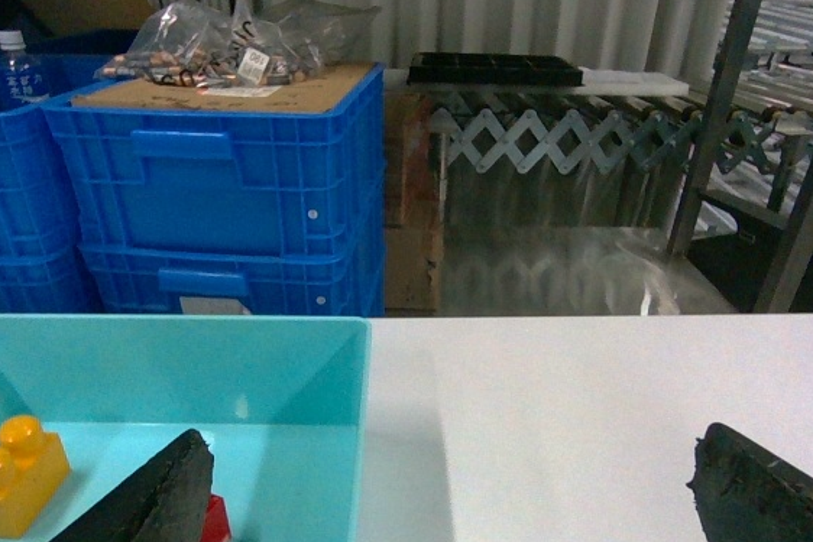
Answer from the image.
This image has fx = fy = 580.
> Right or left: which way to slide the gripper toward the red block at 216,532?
Left.
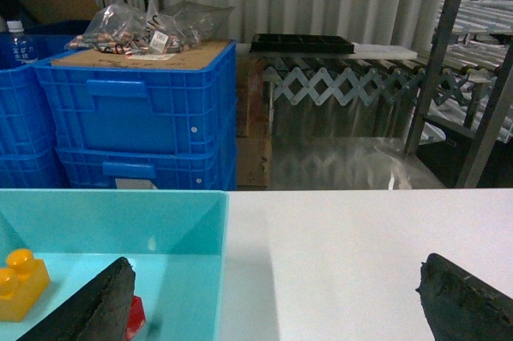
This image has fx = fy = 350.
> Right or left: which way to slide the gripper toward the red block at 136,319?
Left.
